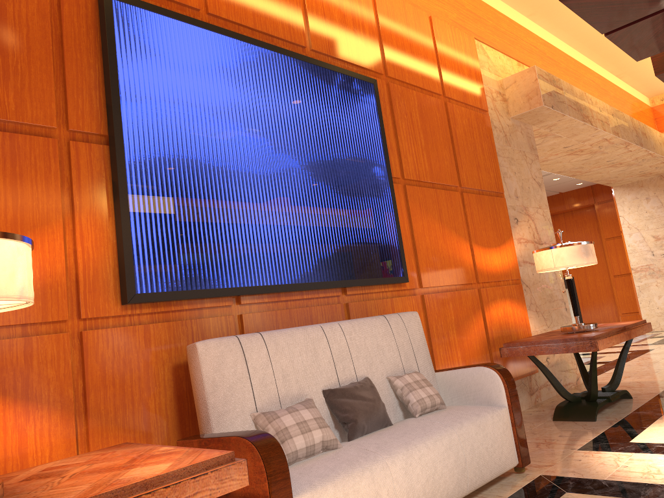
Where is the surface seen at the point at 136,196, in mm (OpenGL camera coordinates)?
(-864, 129, -2538)

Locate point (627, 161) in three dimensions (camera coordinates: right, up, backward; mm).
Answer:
(4549, 989, -8850)

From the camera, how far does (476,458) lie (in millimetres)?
2755

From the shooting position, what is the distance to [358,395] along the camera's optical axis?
2.77 metres

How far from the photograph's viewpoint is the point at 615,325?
4.55 metres

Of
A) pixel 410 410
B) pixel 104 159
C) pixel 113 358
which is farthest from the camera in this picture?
pixel 410 410

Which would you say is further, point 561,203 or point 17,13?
point 561,203

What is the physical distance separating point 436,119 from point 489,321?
169 cm

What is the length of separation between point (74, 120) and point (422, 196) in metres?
2.57

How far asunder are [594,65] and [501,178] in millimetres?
4398

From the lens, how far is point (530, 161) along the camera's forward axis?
19.7ft

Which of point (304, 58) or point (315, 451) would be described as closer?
point (315, 451)

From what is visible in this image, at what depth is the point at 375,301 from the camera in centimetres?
365

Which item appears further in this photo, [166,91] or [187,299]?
[166,91]

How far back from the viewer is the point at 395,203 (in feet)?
12.9

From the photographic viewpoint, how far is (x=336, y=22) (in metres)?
3.98

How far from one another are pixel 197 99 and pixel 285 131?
59 cm

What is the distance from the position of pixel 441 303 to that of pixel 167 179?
2.31 m

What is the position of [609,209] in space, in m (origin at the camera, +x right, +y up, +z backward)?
(5.91, 0.35, -12.26)

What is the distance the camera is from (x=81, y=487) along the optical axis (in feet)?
4.91

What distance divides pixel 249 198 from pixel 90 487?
174 cm

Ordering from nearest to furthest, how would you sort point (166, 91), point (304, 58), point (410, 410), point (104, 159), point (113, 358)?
1. point (113, 358)
2. point (104, 159)
3. point (166, 91)
4. point (410, 410)
5. point (304, 58)

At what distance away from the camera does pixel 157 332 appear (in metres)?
2.53
